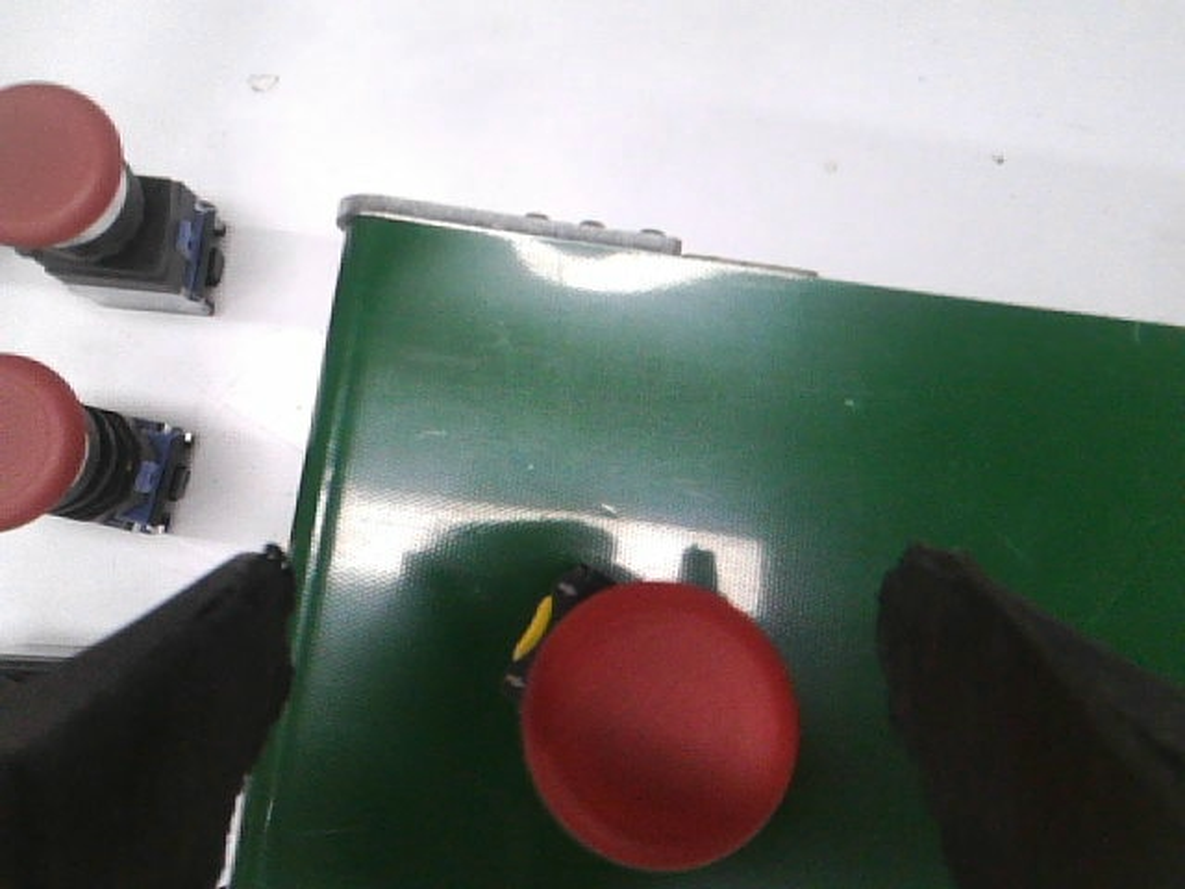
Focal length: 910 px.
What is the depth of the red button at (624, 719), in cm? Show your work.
Physical span ≈ 4.1 cm
Opposite edges: (517, 708), (799, 738)
Span in pixels = √((799 - 517)² + (738 - 708)²) = 284 px
Depth = focal length × physical span / span in pixels = 910 × 4.1 / 284 = 13.1 cm
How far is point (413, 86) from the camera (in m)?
0.289
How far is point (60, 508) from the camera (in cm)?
21.7
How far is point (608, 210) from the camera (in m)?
0.286
